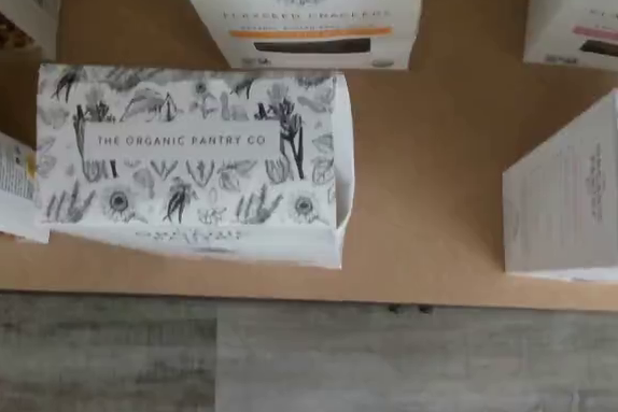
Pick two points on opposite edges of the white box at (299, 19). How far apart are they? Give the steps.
Real size ≈ 11.8 cm
Endpoints: (202, 19), (419, 19)
Size in pixels = 419 - 202 = 217 px
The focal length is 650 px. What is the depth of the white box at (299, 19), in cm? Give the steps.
Distance from the camera = focal length · real size / size in pixels = 650 · 11.8 / 217 = 35.3 cm
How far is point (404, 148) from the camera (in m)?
0.424
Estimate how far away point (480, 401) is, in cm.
46.9
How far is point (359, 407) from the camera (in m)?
0.479
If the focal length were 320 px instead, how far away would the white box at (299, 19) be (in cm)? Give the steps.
Distance from the camera = focal length · real size / size in pixels = 320 · 11.8 / 217 = 17.4 cm
